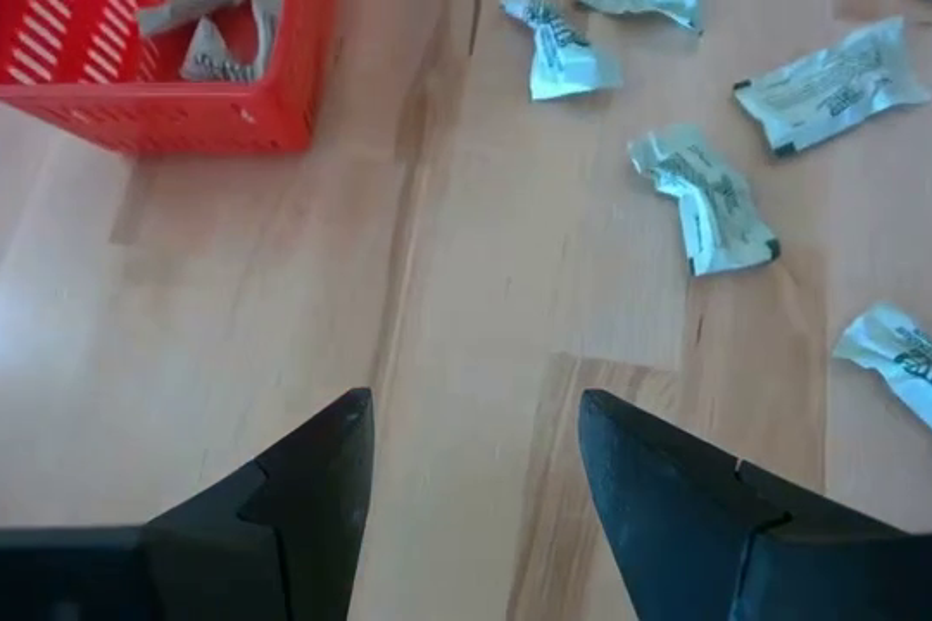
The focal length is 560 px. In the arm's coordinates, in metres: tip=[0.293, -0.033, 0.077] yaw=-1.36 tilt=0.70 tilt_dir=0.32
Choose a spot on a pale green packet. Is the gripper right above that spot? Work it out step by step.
Pale green packet: at (927, 371)
Spot straight below the gripper: (481, 453)
Gap right in the image ≈ 0.130 m
Gap up in the image ≈ 0.019 m
Image right, in the arm's axes = (cos(yaw), sin(yaw)) = (cos(-1.36), sin(-1.36)) = (0.209, -0.978)
Image up, in the arm's axes = (-sin(yaw), cos(yaw)) = (0.978, 0.209)
Move = gap right × image right + gap up × image up = 0.130 × (0.209, -0.978) + 0.019 × (0.978, 0.209) = (0.046, -0.123) m
Target = tip + move = (0.293, -0.033) + (0.046, -0.123) = (0.339, -0.156) m
Distance to move = √(0.046² + (-0.123)²) = 0.131 m
Lined up (within 0.02 m)? 0.131 ≥ 0.02, so no
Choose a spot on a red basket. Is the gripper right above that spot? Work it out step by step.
Red basket: at (56, 59)
Spot straight below the gripper: (481, 453)
Gap right in the image ≈ -0.154 m
Gap up in the image ≈ 0.142 m
Image right, in the arm's axes = (cos(yaw), sin(yaw)) = (cos(-1.36), sin(-1.36)) = (0.209, -0.978)
Image up, in the arm's axes = (-sin(yaw), cos(yaw)) = (0.978, 0.209)
Move = gap right × image right + gap up × image up = -0.154 × (0.209, -0.978) + 0.142 × (0.978, 0.209) = (0.107, 0.180) m
Target = tip + move = (0.293, -0.033) + (0.107, 0.180) = (0.400, 0.147) m
Distance to move = √(0.107² + 0.180²) = 0.209 m
Lined up (within 0.02 m)? 0.209 ≥ 0.02, so no
